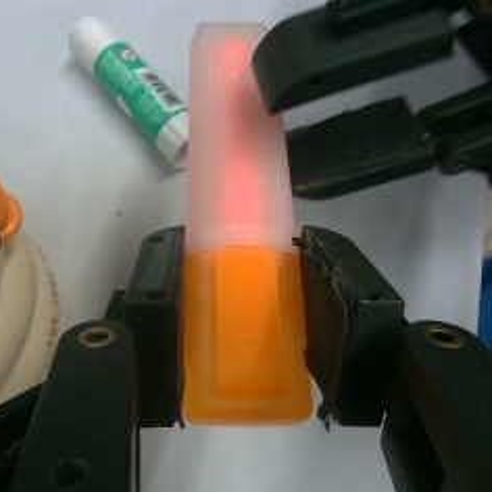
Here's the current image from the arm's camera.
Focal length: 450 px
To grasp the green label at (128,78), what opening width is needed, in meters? 0.023 meters
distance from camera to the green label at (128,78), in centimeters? 22.7 centimeters
